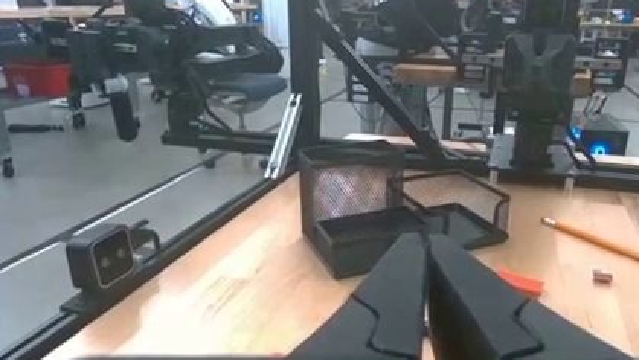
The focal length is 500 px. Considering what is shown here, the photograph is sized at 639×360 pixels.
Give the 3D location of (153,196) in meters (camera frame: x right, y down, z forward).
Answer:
(-0.935, 0.093, 2.947)

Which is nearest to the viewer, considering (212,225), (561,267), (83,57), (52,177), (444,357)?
(444,357)

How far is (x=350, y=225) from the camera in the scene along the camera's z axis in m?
0.539

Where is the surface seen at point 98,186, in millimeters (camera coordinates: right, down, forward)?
(-1303, 43, 3109)

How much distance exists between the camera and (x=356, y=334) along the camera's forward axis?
0.064 metres

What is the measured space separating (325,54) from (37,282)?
1866mm

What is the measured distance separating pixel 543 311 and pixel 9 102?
393.2cm

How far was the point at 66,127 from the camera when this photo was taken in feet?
14.583

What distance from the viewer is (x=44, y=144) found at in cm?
402.0

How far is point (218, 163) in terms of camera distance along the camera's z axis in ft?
11.515

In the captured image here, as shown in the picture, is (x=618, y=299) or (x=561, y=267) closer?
(x=618, y=299)

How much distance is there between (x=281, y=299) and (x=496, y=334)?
1.293ft

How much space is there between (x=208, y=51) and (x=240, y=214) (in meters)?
0.355

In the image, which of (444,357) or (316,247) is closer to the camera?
(444,357)

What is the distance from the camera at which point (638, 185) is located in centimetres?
65.2

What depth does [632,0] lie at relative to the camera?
419.3 centimetres

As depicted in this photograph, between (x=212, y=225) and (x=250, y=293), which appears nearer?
(x=250, y=293)

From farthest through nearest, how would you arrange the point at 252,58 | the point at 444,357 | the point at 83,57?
the point at 252,58
the point at 83,57
the point at 444,357

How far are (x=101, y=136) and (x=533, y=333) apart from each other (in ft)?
14.728

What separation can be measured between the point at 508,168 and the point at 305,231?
0.336 meters

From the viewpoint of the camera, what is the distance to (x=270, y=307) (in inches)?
16.98

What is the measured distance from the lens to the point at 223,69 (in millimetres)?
884

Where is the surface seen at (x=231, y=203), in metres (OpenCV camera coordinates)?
(-0.110, 0.030, 0.648)
